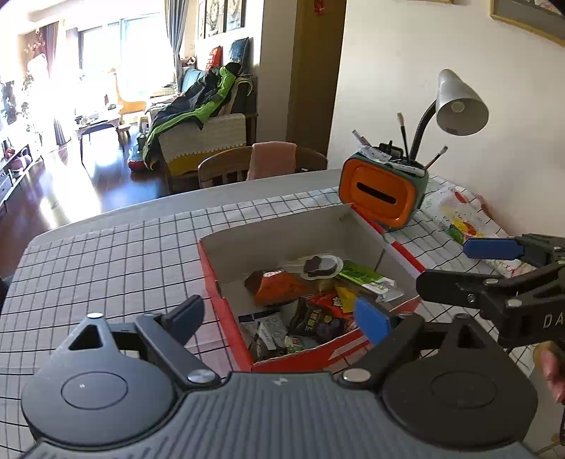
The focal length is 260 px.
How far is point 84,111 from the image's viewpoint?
3088mm

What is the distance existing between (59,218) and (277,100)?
2311 millimetres

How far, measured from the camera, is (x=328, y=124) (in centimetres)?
260.7

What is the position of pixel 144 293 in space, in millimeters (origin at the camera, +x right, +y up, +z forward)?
(-237, -103, 412)

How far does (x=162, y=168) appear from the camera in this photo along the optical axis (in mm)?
1938

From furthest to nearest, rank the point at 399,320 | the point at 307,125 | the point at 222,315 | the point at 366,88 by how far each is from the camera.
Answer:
1. the point at 307,125
2. the point at 366,88
3. the point at 222,315
4. the point at 399,320

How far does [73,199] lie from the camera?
2079 mm

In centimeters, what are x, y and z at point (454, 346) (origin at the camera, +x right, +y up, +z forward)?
(5.6, -3.5, 6.5)

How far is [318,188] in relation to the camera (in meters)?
0.735

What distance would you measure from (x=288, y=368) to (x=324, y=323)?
3.68 inches

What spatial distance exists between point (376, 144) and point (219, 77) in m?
1.536

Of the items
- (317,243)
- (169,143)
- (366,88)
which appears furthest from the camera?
(169,143)

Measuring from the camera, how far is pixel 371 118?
3.429 feet

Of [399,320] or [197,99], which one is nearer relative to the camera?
[399,320]

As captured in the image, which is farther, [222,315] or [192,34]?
[192,34]

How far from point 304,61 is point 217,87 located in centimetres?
81.6

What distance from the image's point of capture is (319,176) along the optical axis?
0.795 m

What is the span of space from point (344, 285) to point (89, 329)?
0.363 m

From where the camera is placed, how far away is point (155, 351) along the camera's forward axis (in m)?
0.069

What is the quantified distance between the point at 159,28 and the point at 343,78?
162.43 inches

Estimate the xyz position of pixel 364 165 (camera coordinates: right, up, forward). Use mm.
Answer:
(192, 155, 558)

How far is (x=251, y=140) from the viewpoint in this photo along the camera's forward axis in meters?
2.158
